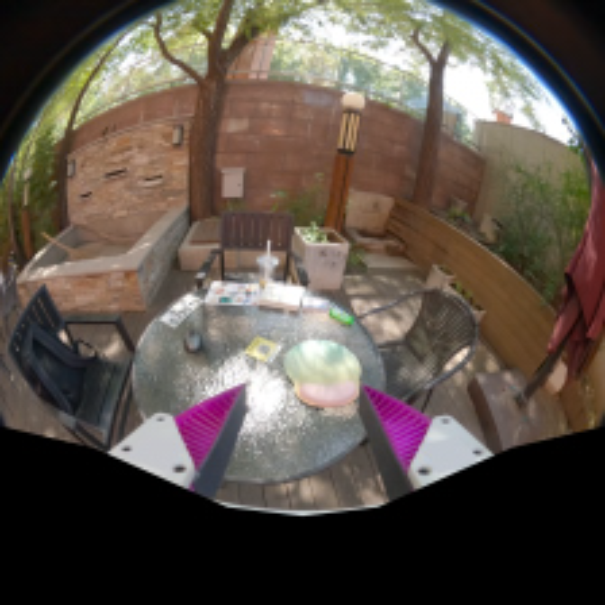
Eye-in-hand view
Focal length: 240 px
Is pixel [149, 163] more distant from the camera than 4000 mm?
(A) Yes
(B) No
(B)
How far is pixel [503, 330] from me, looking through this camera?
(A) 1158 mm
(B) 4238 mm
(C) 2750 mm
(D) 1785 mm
(D)
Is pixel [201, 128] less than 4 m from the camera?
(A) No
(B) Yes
(B)
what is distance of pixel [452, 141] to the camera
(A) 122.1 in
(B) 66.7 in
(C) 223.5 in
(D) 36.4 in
(A)
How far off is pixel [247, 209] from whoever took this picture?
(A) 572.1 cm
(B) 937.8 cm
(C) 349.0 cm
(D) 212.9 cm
(C)
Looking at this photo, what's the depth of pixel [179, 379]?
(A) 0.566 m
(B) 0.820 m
(A)
